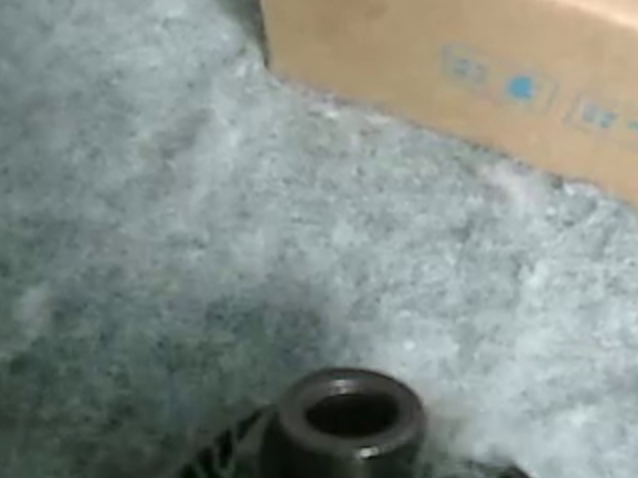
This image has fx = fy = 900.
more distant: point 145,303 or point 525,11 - point 145,303
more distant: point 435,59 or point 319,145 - point 319,145
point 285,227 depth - 0.167 m
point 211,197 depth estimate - 0.169 m
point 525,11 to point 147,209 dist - 0.077 m
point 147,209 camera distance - 0.168 m
